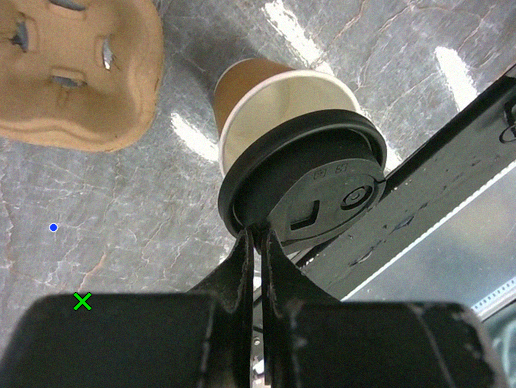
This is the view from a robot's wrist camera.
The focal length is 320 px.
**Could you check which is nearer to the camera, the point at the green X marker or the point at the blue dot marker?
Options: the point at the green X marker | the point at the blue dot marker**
the point at the green X marker

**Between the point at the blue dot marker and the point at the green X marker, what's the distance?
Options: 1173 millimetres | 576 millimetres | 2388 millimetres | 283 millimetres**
283 millimetres

